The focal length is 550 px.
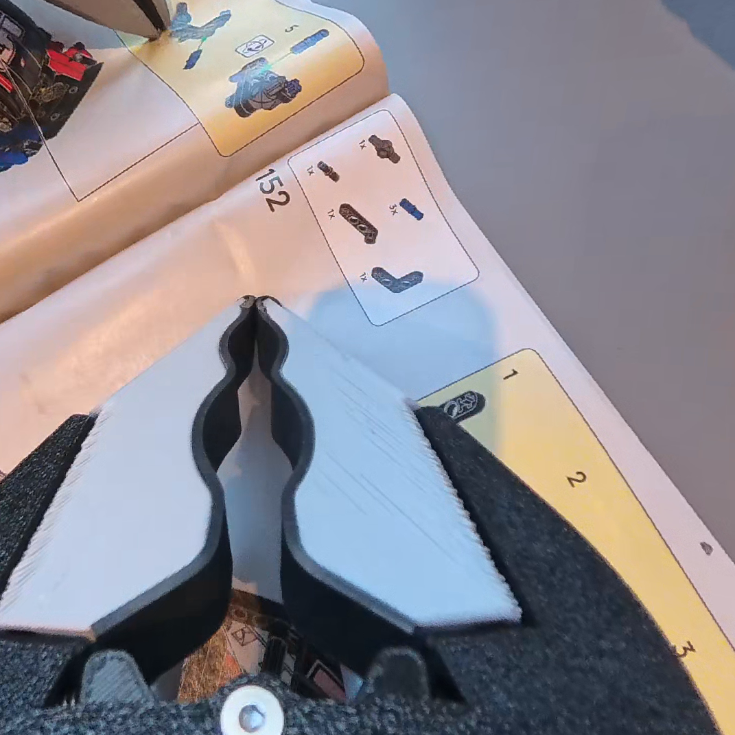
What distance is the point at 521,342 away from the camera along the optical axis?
150 millimetres

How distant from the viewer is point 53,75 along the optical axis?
0.540ft

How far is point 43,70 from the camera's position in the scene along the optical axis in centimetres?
16.5

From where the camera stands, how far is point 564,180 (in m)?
0.161

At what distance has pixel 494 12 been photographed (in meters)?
0.174

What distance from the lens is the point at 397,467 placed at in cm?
8.8

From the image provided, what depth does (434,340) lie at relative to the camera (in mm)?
151

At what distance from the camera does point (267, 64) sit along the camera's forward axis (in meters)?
0.156

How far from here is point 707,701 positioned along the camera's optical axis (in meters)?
0.131

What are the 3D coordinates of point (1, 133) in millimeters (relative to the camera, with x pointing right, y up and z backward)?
(-118, 75, -156)

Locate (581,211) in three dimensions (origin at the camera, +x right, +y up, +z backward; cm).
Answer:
(5.3, 4.1, -15.9)

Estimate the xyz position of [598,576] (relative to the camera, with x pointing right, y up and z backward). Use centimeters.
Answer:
(2.8, -2.6, -7.7)
